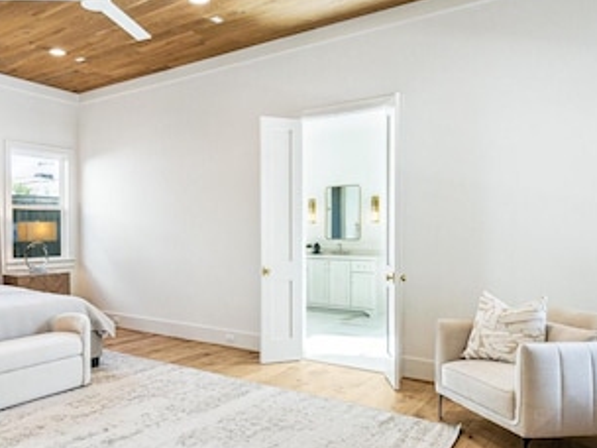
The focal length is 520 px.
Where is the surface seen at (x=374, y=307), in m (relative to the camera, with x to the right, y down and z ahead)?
(0.95, 1.16, 7.59)

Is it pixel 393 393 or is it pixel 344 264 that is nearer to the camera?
pixel 393 393

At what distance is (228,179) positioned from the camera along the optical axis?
220 inches

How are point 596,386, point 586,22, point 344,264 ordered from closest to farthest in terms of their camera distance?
1. point 596,386
2. point 586,22
3. point 344,264

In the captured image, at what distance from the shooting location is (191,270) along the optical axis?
5.79 m

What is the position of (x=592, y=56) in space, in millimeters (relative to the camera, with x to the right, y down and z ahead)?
(1906, -1127, 4121)

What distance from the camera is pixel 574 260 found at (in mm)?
4129

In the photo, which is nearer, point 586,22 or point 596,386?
point 596,386

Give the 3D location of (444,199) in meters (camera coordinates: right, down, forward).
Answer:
(1.09, -0.19, 4.53)

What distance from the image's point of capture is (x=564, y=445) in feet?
11.2

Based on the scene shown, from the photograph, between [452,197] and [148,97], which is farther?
[148,97]

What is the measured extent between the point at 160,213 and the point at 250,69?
6.27 feet

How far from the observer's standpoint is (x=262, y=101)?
17.8 ft

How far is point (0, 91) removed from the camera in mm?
5652

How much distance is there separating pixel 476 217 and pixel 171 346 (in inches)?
123

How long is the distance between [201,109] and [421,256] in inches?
111

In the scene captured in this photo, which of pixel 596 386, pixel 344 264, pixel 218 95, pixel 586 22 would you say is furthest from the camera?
pixel 344 264

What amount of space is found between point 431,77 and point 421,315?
76.0 inches

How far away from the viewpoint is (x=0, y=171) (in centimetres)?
561

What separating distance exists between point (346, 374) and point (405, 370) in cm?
48

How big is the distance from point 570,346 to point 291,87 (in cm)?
328

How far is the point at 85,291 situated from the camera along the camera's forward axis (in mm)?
6597

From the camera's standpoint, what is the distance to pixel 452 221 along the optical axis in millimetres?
4495
